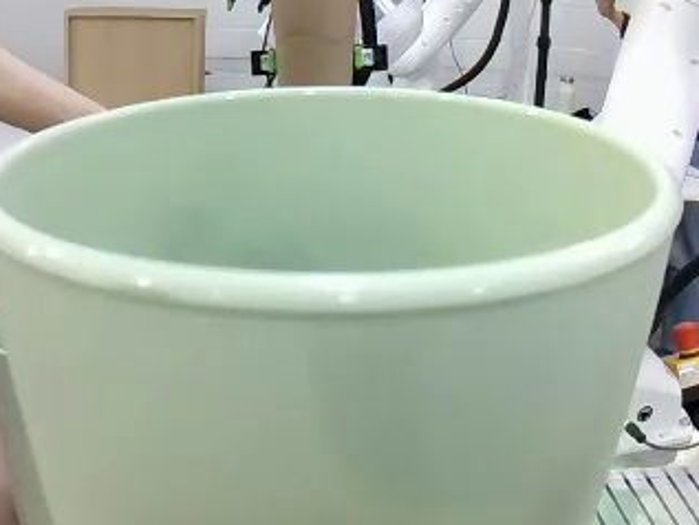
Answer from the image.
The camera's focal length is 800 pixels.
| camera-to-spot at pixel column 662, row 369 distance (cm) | 96.8 |
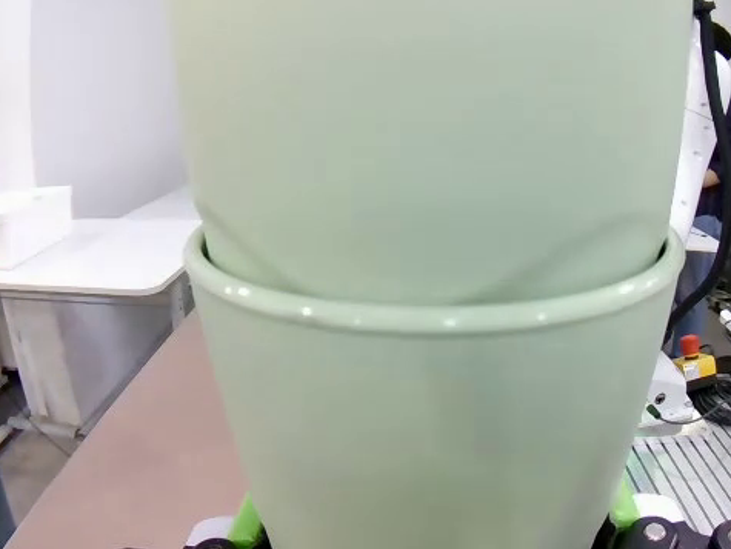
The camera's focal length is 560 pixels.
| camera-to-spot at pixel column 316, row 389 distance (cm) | 7.1 |
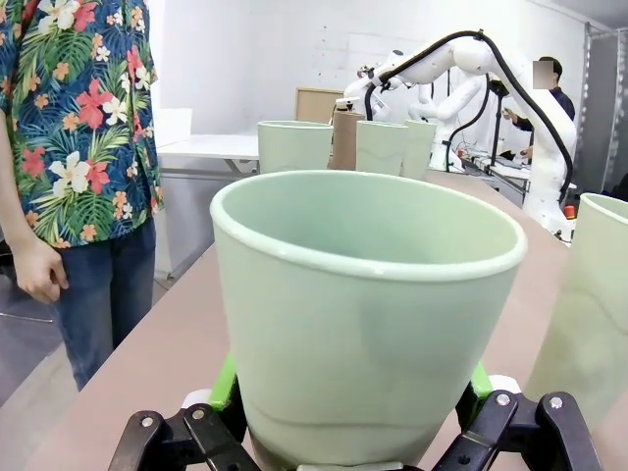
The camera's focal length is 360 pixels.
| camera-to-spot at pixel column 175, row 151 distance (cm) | 117.4 |
